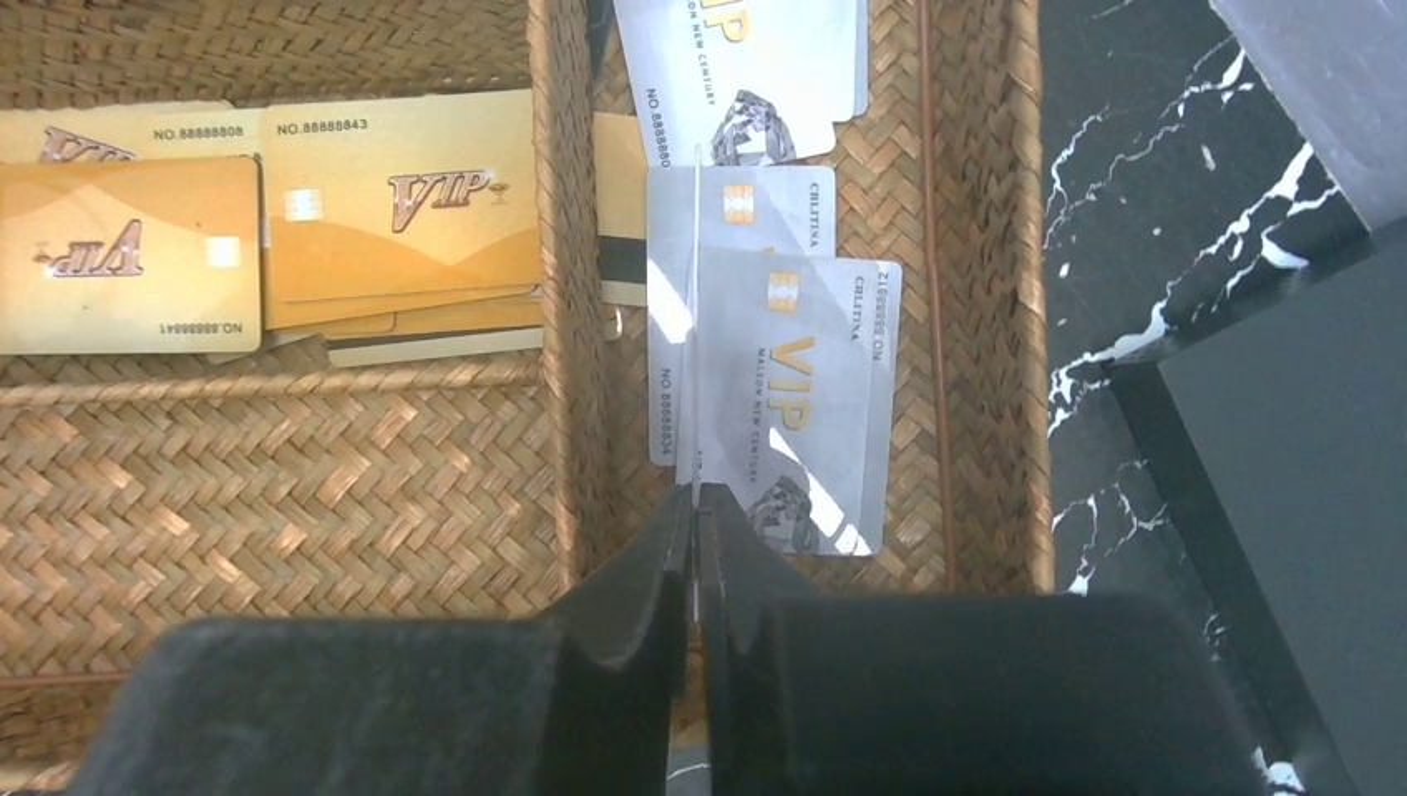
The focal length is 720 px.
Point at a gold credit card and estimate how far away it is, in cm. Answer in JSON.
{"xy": [130, 232], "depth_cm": 20.0}
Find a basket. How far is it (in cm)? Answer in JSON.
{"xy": [271, 485], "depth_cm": 21.2}
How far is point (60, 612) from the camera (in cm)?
21.2
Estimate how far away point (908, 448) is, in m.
0.207
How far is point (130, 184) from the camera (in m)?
0.200
